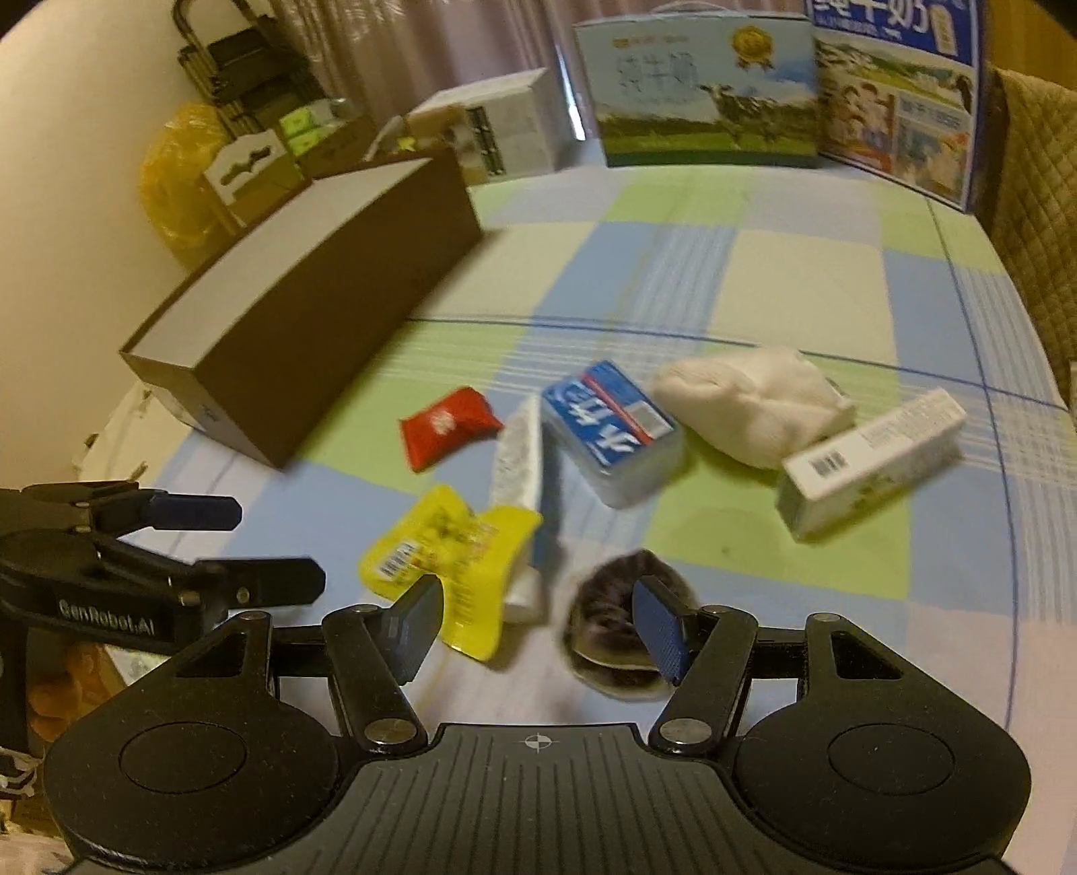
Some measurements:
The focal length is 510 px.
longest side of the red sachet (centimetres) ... 6
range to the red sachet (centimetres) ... 33
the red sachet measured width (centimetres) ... 3
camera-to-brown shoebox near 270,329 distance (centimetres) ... 33
